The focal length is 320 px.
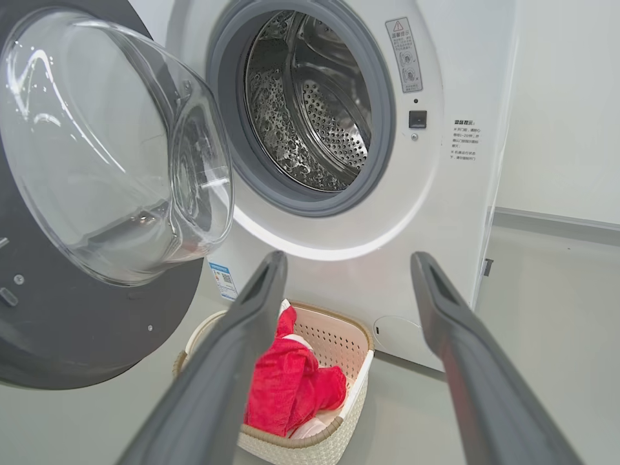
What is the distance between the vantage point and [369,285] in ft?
1.760

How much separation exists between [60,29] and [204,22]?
235mm

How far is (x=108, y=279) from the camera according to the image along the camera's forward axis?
32.0 cm

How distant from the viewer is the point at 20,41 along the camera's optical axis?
0.799 feet

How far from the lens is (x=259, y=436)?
40.4cm

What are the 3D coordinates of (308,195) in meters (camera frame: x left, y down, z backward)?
(0.004, -0.066, -0.566)

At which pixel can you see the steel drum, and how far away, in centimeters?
[311, 110], 81.4 centimeters

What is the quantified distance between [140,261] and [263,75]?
529 millimetres

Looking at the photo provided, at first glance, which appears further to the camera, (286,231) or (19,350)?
(286,231)

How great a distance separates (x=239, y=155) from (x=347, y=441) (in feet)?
1.606

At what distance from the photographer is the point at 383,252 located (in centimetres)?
48.6

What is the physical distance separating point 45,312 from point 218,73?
382 millimetres

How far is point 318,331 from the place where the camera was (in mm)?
602

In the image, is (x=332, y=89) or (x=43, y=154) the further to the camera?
(x=332, y=89)

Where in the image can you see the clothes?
(290, 388)

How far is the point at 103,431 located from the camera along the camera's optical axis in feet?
1.939

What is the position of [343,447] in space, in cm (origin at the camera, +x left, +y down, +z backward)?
(-4.8, 31.2, -45.4)

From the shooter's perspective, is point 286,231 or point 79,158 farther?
point 286,231

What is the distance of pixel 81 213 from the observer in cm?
28.7

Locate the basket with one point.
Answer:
[364, 345]
